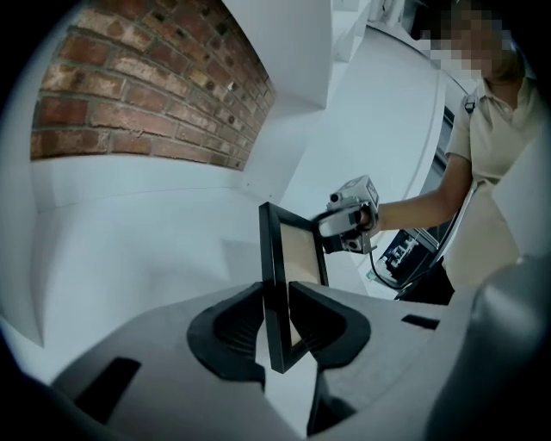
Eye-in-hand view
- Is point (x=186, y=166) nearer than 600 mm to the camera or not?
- yes
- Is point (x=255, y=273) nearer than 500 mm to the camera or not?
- yes
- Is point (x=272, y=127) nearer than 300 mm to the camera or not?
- no
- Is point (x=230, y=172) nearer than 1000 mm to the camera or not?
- yes
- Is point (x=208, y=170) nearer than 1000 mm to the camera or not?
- yes
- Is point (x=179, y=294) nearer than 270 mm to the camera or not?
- yes
